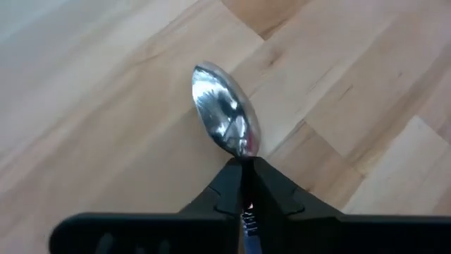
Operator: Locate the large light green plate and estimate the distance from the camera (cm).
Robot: I don't see any large light green plate in this image.
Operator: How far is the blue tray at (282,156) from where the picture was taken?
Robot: The camera can't see the blue tray from here.
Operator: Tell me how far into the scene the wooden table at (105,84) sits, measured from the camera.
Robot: 10.1 centimeters
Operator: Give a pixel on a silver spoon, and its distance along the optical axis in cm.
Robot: (225,121), 9.5 centimeters
